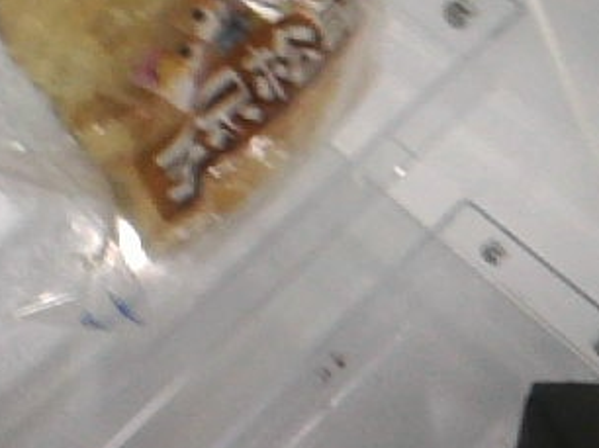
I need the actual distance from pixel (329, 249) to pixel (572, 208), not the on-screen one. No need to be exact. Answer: roughly 0.09 meters
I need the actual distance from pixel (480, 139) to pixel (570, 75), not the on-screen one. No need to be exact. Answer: roughly 0.05 meters
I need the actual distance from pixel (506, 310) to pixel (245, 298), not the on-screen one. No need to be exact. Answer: roughly 0.09 meters
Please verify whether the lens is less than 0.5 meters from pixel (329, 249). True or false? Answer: True
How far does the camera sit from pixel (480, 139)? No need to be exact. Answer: Roughly 0.37 meters from the viewpoint.
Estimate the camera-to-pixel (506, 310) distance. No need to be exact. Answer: It's about 0.34 meters away.
